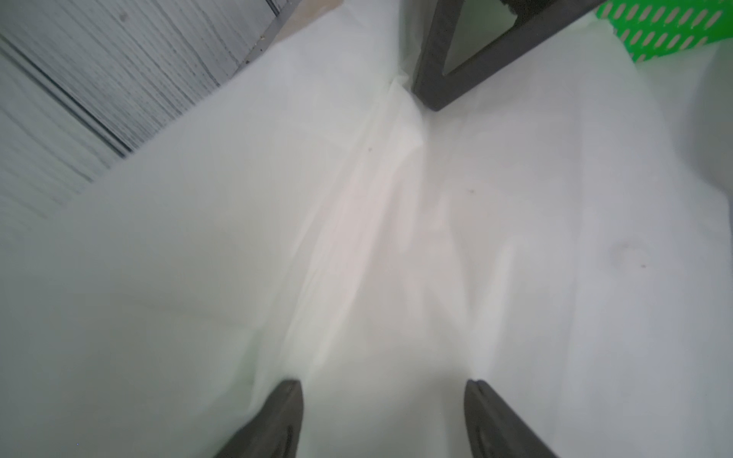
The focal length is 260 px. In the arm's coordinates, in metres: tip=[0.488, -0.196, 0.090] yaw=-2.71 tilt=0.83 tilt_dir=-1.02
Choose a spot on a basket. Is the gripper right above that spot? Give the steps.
Basket: pixel (666, 28)
Where the gripper would land: (377, 386)
Gap right in the image ≈ 0.187 m
Gap up in the image ≈ 0.193 m
Image right, in the arm's axes = (cos(yaw), sin(yaw)) = (cos(-2.71), sin(-2.71)) = (-0.908, -0.418)
Image up, in the arm's axes = (-sin(yaw), cos(yaw)) = (0.418, -0.908)
Move = gap right * image right + gap up * image up = 0.187 * (-0.908, -0.418) + 0.193 * (0.418, -0.908) = (-0.089, -0.253) m
Goal = tip + move = (0.488, -0.196) + (-0.089, -0.253) = (0.399, -0.449) m
Distance to move = sqrt((-0.089)^2 + (-0.253)^2) = 0.268 m
Lined up (within 0.02 m)? 0.268 >= 0.02, so no
